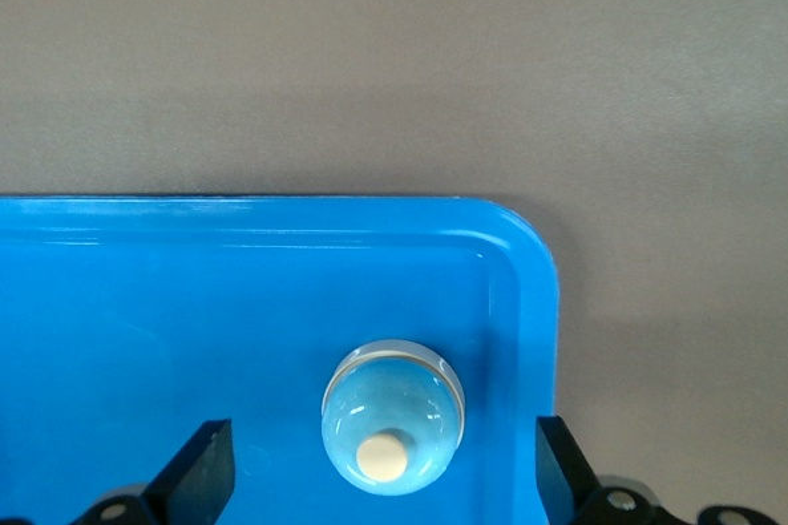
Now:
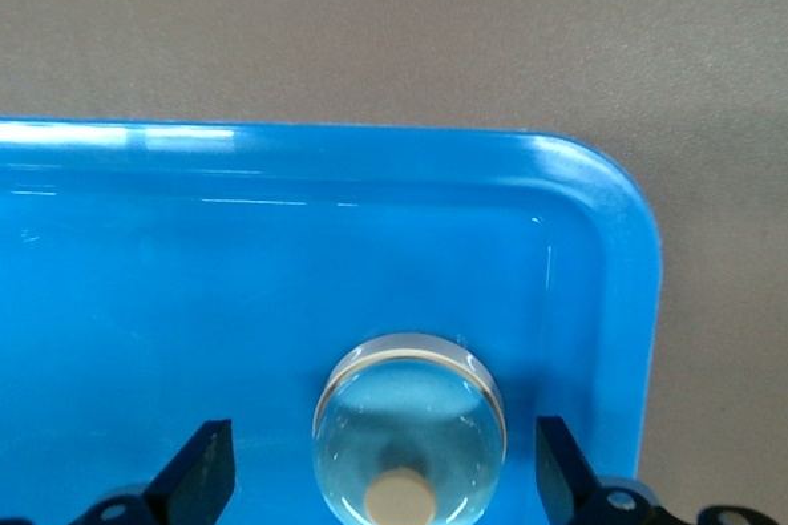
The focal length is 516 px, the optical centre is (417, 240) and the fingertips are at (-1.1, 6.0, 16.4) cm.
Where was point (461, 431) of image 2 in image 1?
[427, 408]
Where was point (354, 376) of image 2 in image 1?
[351, 371]
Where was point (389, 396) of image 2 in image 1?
[374, 384]
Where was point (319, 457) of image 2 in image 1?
[325, 430]
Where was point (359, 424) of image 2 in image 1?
[353, 406]
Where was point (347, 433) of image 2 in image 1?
[345, 413]
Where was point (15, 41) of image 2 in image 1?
[104, 136]
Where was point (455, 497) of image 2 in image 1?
[423, 455]
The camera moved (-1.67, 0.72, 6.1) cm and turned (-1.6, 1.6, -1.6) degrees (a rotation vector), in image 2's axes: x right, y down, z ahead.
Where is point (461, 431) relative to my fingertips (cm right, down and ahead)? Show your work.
In image 1: (427, 408)
Lens distortion: small
Without the rotation = (427, 408) rotated by (1.6, -1.6, 1.6) degrees = (408, 392)
Shift in x = 408 - 461 = -53 px
Pixels from centre = 408 - 417 = -9 px
Depth = (focal length * move right - pixels from centre * move ahead) / shift = (516 * (-1.67) - (-9) * 6.1) / (-53) = (-861.72 - (-54.9)) / (-53) = -806.82 / (-53) = 15.2 cm
Right of the camera = (x - centre x) * depth / focal length = (461 - 417) * 15.2 / 516 = 1.3 cm
Down from the camera = (y - centre y) * depth / focal length = (431 - 240) * 15.2 / 516 = 5.6 cm
From the fingertips = (right, down, depth) - fingertips = (1.3, 5.6, 15.2) - (-1.1, 6.0, 16.4) = (2.4, -0.4, -1.2) cm
Would the fingertips close on that exact spot? maybe
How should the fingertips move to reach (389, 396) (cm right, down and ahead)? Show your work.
In image 1: (374, 384)
Lens distortion: small
Without the rotation = (374, 384) rotated by (1.6, -1.6, 1.6) degrees = (356, 368)
Shift in x = 356 - 389 = -33 px
Pixels from centre = 356 - 417 = -61 px
Depth = (focal length * move right - pixels from centre * move ahead) / shift = (516 * (-1.67) - (-61) * 6.1) / (-33) = (-861.72 - (-372.1)) / (-33) = -489.62 / (-33) = 14.8 cm
Right of the camera = (x - centre x) * depth / focal length = (389 - 417) * 14.8 / 516 = -0.8 cm
Down from the camera = (y - centre y) * depth / focal length = (396 - 240) * 14.8 / 516 = 4.5 cm
From the fingertips = (right, down, depth) - fingertips = (-0.8, 4.5, 14.8) - (-1.1, 6.0, 16.4) = (0.3, -1.5, -1.6) cm
Would the fingertips close on that exact spot? maybe
